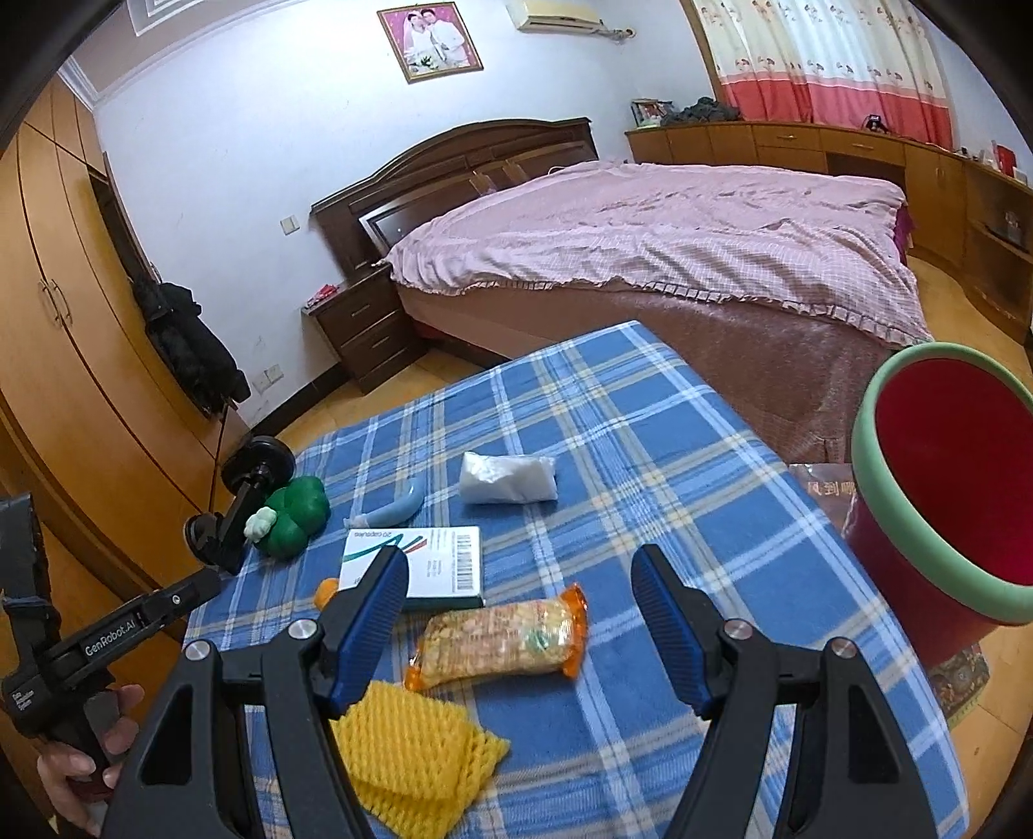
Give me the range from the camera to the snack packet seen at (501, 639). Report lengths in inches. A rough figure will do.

~7in

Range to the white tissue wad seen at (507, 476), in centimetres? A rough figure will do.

~26cm

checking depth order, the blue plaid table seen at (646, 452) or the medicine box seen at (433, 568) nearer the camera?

The medicine box

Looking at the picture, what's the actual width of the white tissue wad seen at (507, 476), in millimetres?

~34mm

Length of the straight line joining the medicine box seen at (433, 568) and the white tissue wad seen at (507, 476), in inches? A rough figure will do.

~3in

